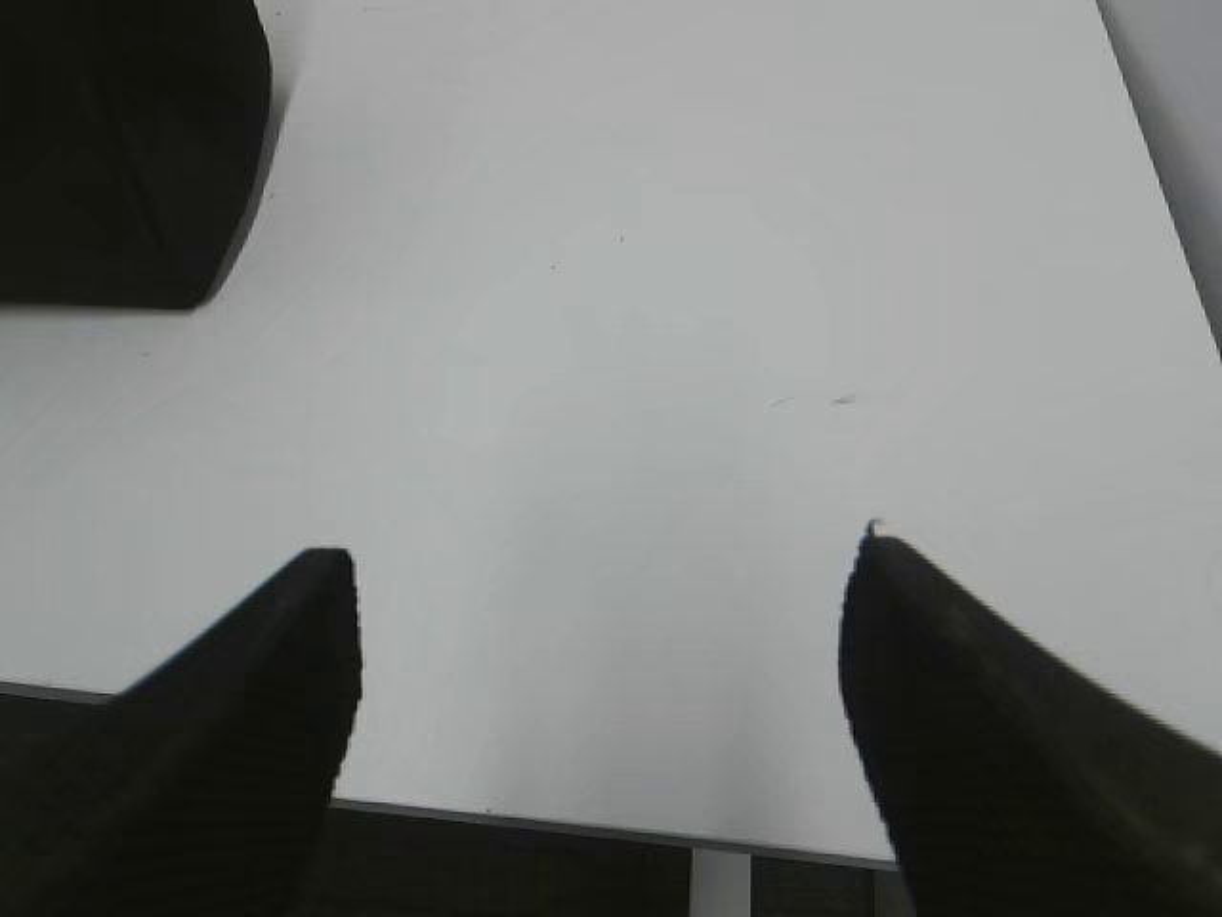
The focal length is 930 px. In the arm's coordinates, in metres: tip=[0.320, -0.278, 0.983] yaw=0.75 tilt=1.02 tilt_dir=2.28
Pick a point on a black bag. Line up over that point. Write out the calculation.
Black bag: pixel (134, 100)
Going straight down, the gripper lands at: (552, 877)
Offset right in the picture ≈ -0.160 m
Offset up in the picture ≈ 0.248 m
Picture right, in the arm's axes = (cos(yaw), sin(yaw)) = (cos(0.75), sin(0.75)) = (0.732, 0.682)
Picture up, in the arm's axes = (-sin(yaw), cos(yaw)) = (-0.682, 0.732)
Move = offset right · picture right + offset up · picture up = -0.160 · (0.732, 0.682) + 0.248 · (-0.682, 0.732) = (-0.286, 0.072) m
Target = tip + move = (0.320, -0.278) + (-0.286, 0.072) = (0.034, -0.206) m
Length of the move = √((-0.286)² + 0.072²) = 0.295 m
Already lined up (within 0.02 m)? 0.295 ≥ 0.02, so no
